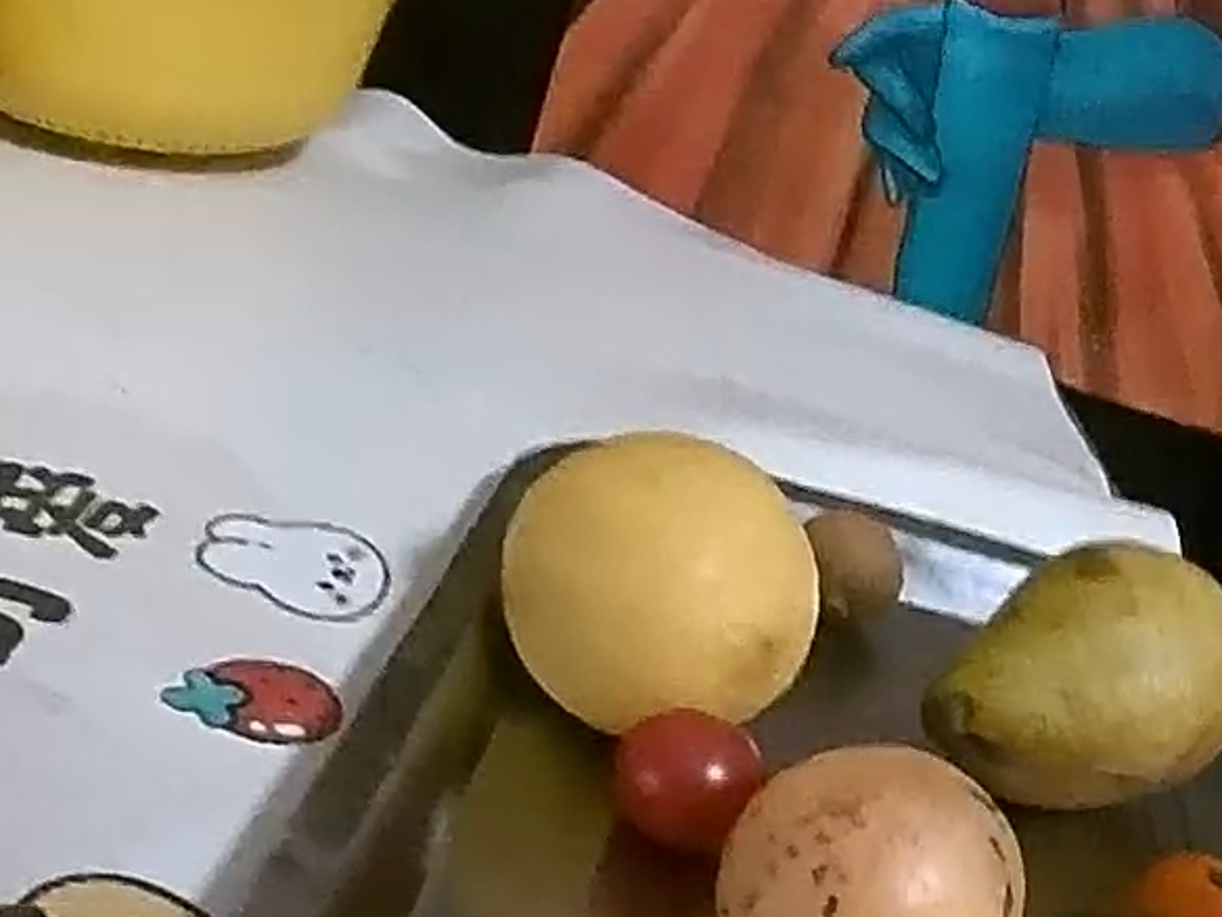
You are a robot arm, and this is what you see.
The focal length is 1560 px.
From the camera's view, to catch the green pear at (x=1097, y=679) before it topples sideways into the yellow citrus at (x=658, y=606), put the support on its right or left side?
left
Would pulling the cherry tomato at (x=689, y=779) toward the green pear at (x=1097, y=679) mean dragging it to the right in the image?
yes
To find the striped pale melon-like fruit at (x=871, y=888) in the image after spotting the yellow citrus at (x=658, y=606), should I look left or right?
right
